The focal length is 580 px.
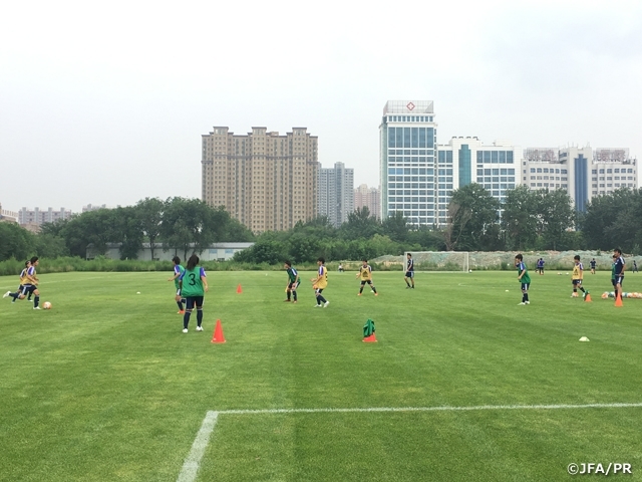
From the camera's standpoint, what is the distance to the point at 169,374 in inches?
368

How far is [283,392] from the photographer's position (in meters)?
8.02

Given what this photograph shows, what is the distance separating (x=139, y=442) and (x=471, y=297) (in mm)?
22171

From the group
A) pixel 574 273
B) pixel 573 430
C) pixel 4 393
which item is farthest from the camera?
pixel 574 273

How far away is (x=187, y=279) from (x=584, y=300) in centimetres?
1729

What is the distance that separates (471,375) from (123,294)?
2346 cm

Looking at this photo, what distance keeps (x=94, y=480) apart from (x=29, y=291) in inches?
766

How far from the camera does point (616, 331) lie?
14.2 meters

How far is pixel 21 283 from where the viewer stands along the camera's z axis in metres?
22.8

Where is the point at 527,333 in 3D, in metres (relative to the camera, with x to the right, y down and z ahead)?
(4.95, 2.23, 13.98)

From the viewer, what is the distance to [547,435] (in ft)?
20.0

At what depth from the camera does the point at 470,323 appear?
16172mm

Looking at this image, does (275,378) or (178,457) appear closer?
(178,457)

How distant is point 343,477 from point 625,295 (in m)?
24.5

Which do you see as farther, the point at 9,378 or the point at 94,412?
the point at 9,378

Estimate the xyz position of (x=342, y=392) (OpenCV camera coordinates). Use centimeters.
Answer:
(30, 207, 800)

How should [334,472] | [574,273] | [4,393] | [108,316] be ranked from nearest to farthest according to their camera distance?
[334,472] < [4,393] < [108,316] < [574,273]

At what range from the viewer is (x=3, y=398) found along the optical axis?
7730 millimetres

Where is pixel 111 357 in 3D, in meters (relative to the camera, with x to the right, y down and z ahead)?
(-3.89, 2.18, 10.84)

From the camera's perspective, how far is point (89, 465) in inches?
208

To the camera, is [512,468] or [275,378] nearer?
[512,468]

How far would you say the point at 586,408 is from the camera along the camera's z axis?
7.12m

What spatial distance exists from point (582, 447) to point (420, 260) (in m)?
74.0
